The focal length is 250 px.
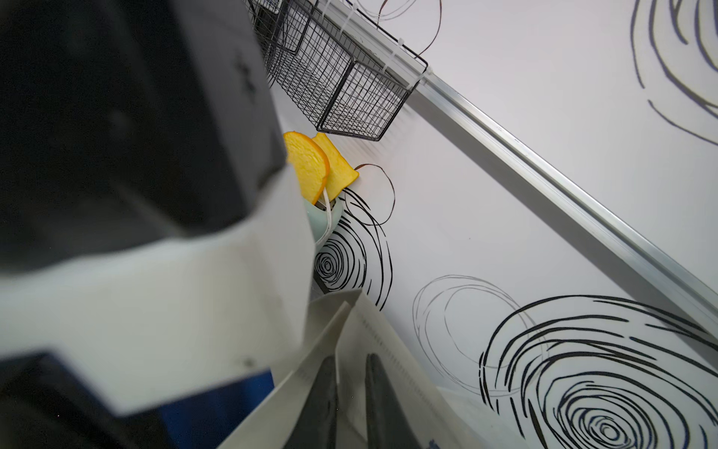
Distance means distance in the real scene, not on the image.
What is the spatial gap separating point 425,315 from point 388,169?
26.7 cm

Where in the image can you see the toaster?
(320, 225)

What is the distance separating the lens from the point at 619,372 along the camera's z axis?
1.074 feet

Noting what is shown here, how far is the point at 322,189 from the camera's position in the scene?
17.49 inches

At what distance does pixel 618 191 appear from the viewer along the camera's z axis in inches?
11.70

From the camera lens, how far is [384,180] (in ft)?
1.602

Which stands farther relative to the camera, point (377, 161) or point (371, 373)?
point (377, 161)

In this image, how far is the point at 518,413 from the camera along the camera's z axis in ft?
1.317

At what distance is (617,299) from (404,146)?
0.355 m

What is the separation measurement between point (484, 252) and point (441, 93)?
237 mm

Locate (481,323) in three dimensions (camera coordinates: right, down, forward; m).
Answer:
(0.217, 0.156, 0.419)

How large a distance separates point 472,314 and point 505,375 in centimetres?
9.9

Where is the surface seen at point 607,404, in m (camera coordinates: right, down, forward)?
(0.346, 0.228, 0.339)

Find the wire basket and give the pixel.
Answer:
(349, 89)

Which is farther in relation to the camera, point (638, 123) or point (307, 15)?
point (307, 15)

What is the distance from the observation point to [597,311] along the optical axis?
1.088 ft

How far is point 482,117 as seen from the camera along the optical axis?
33.6cm

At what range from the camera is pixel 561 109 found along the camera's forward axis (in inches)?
12.52

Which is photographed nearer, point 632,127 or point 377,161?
point 632,127
